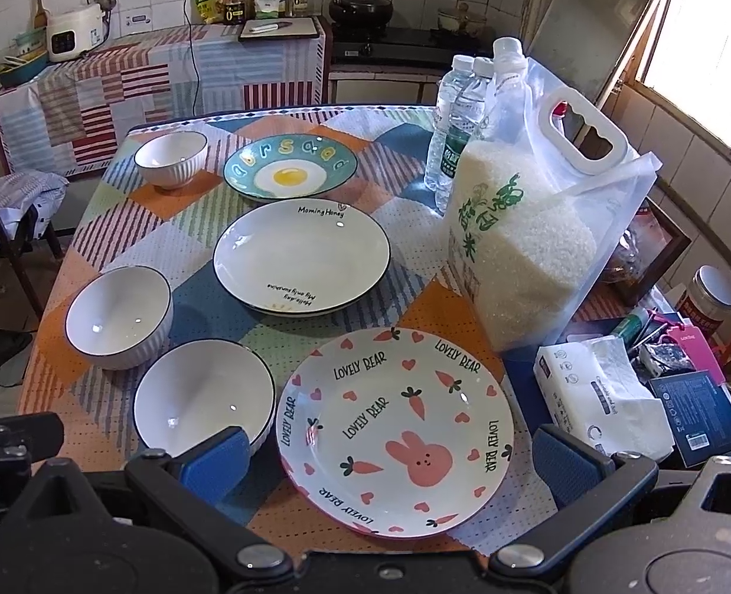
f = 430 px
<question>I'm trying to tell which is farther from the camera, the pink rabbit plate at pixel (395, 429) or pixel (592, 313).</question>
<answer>Pixel (592, 313).</answer>
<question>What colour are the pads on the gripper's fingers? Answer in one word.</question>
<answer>Blue</answer>
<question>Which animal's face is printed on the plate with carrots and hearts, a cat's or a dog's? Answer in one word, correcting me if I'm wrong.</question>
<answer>Rabbit</answer>
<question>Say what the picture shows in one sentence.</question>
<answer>A table with a patchwork-patterned cloth holds bowls, decorated plates, plastic bottles, a bag of rice and a pack of tissues, with a gripper at the bottom of the view and a kitchen counter behind.</answer>
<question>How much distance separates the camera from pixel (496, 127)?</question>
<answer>40 centimeters.</answer>
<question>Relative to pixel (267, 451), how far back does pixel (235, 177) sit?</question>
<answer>27 centimeters.</answer>
